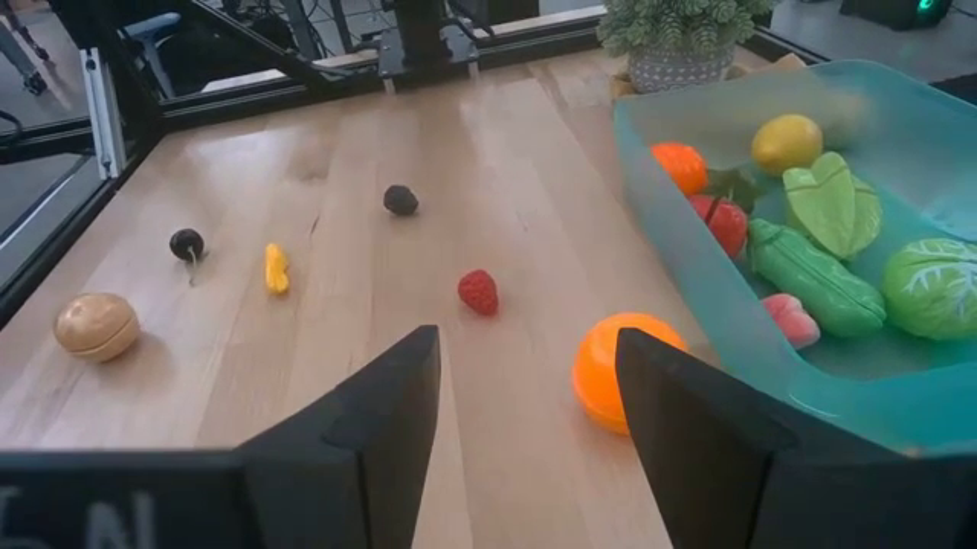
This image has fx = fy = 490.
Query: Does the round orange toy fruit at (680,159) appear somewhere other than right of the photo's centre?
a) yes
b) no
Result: b
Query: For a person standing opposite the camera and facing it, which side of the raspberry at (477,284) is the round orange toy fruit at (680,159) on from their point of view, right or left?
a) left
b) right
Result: a
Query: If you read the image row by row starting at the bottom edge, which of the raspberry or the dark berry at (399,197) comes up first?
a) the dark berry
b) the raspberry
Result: b
